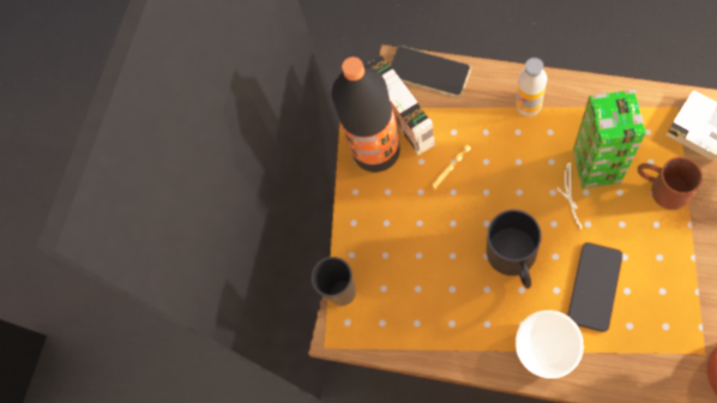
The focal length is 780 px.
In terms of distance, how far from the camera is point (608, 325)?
1.260m

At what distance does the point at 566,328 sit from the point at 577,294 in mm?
62

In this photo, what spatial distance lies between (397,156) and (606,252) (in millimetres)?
403

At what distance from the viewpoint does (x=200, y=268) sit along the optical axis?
3.949 ft

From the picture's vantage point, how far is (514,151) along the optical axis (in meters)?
1.393

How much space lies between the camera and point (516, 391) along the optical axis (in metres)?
1.256

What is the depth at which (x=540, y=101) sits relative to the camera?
1.368 meters

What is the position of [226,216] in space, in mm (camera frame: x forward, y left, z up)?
(1270, 210, -23)

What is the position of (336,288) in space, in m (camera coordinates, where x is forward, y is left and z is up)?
(1.349, 0.037, -0.148)

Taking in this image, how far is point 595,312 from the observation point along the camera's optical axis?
1.270 meters

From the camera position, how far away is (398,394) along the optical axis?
86.34 inches

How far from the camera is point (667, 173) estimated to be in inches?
52.25

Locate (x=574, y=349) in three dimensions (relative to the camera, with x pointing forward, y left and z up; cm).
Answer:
(124.5, -34.9, -23.9)

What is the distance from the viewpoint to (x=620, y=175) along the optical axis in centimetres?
131.0
